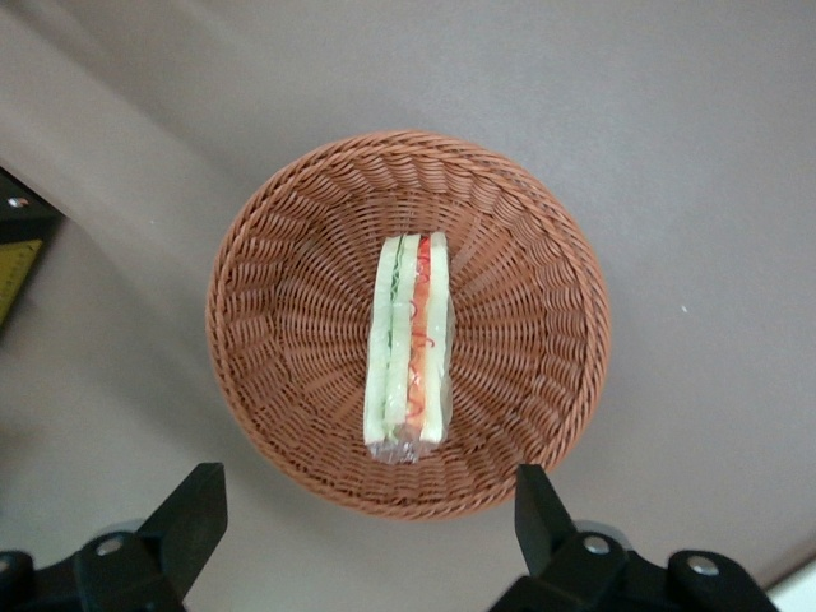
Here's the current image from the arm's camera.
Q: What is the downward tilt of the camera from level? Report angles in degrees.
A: 74°
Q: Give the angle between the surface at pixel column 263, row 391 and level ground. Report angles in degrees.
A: 59°
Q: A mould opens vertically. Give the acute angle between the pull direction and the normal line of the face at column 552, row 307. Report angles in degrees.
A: 62°
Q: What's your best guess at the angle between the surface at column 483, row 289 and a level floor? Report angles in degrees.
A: 10°
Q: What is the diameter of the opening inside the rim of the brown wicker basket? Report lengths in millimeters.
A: 273 mm
